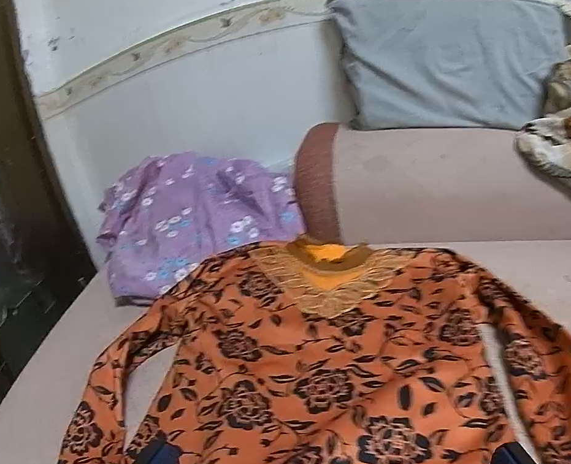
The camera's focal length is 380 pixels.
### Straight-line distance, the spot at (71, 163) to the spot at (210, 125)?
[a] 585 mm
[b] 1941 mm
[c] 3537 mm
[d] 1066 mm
[a]

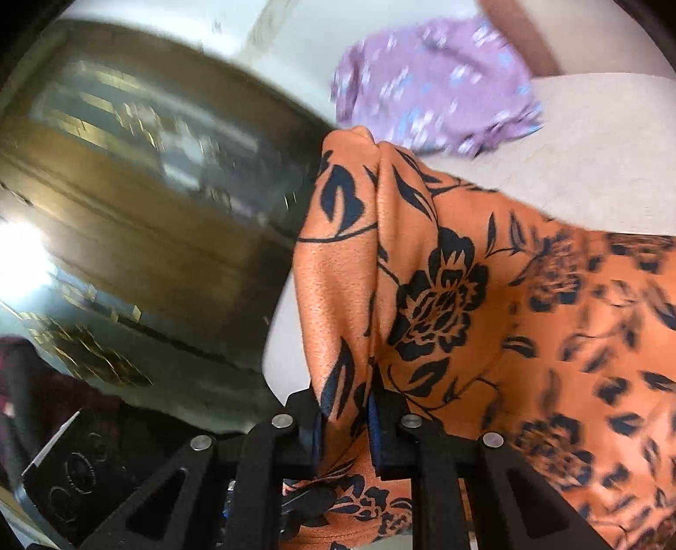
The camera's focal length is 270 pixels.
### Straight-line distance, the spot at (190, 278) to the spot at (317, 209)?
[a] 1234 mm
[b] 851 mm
[b]

